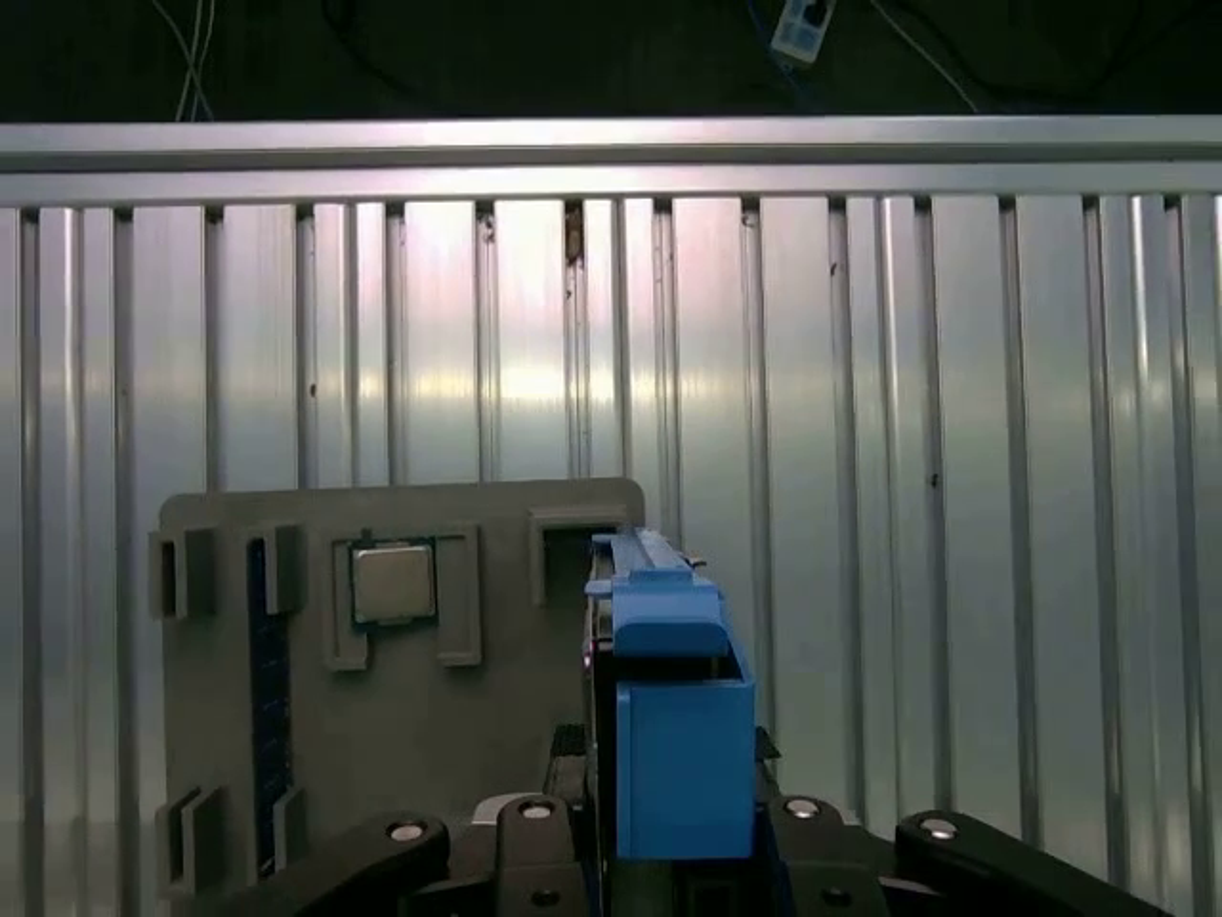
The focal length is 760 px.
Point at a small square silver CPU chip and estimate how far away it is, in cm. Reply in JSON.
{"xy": [392, 574], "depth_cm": 31.6}
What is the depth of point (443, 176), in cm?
33.8
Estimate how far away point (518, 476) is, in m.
0.335
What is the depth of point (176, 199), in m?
0.334
